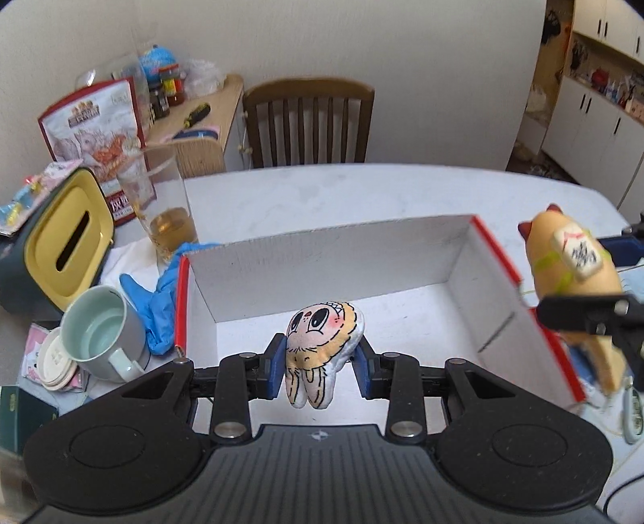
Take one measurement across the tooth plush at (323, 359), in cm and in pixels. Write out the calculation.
Physical span ≈ 5.0 cm
Opposite edges: (322, 408), (326, 302)
Span in pixels = sqrt((326 - 322)^2 + (408 - 302)^2) = 106 px
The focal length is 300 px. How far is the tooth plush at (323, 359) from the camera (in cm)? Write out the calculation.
Depth = focal length * physical span / span in pixels = 300 * 5.0 / 106 = 14.2 cm
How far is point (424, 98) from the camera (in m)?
1.034
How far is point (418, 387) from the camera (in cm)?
7.9
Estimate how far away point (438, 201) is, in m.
0.466
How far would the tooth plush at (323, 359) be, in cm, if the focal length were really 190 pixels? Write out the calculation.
Depth = focal length * physical span / span in pixels = 190 * 5.0 / 106 = 9.0 cm
